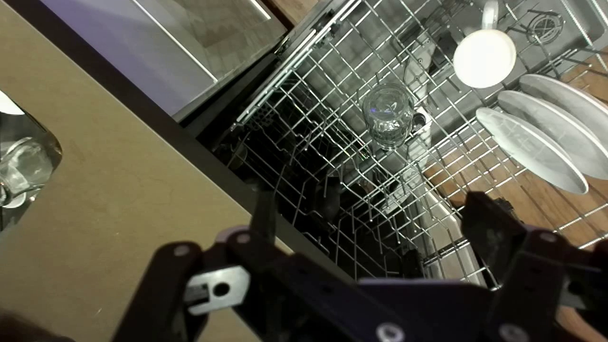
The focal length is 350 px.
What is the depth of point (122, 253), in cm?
44.8
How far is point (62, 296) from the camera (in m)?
0.50
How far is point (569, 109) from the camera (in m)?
0.47
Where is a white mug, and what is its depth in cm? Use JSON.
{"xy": [484, 59], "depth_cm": 49.3}
